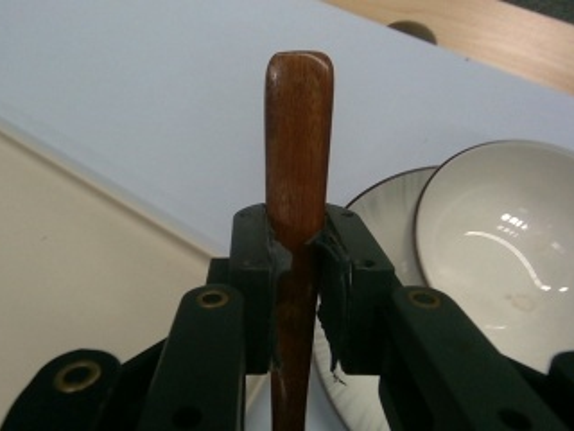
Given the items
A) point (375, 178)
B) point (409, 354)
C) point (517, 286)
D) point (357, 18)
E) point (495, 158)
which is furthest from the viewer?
point (357, 18)

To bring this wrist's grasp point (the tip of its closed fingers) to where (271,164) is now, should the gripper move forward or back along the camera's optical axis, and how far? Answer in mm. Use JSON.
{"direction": "back", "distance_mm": 24}

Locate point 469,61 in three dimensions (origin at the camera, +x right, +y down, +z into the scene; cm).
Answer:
(14.3, -12.1, 31.7)

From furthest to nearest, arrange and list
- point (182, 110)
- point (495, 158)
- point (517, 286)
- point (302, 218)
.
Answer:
point (182, 110) → point (517, 286) → point (495, 158) → point (302, 218)

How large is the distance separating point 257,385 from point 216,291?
0.566 feet

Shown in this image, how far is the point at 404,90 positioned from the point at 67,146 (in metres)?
0.265

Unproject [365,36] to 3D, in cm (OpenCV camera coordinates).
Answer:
(6.4, -14.9, 32.9)

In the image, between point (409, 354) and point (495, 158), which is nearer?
point (409, 354)

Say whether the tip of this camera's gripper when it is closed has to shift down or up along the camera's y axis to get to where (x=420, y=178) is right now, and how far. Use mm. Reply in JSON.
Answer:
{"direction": "up", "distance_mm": 29}

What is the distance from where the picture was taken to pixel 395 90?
30.9cm

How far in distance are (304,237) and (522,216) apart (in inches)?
7.57

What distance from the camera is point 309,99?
0.083 metres

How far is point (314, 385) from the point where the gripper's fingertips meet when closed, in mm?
150

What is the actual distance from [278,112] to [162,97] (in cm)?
25.4

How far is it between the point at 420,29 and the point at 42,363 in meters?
0.396

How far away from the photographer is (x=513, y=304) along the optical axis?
0.232 m

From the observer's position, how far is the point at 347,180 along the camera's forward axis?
0.917ft

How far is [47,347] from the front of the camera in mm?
231

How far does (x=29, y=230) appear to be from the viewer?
26.0 cm

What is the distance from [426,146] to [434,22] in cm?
14.8

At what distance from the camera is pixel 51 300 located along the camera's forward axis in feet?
0.794

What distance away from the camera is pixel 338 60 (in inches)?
12.60

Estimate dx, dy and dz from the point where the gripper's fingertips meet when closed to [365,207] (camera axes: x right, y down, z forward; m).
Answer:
(0.046, -0.011, 0.129)

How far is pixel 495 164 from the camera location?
0.709 ft

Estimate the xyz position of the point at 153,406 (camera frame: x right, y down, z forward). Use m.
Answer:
(-0.017, 0.024, 0.048)

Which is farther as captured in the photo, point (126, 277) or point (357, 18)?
point (357, 18)

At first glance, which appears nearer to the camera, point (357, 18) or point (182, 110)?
point (182, 110)
